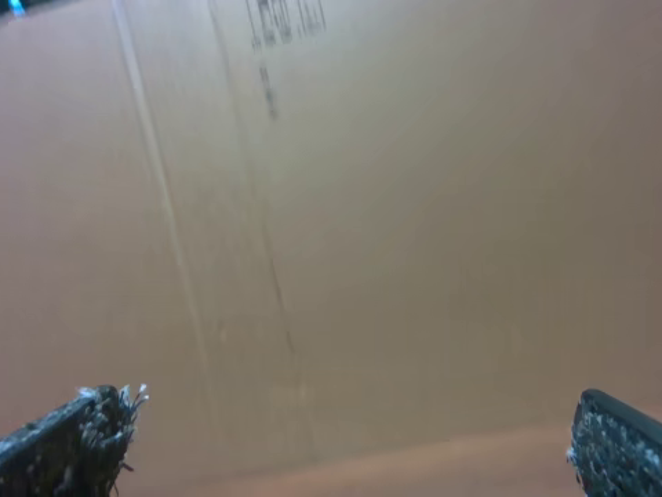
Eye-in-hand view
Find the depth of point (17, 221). About 71.8 cm
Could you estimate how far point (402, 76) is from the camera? About 61.4 cm
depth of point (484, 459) About 57.5 cm
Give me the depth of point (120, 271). About 70.0 cm
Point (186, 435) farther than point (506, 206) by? About 10.0 cm
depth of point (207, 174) About 66.7 cm
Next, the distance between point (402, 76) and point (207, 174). About 31.2 cm
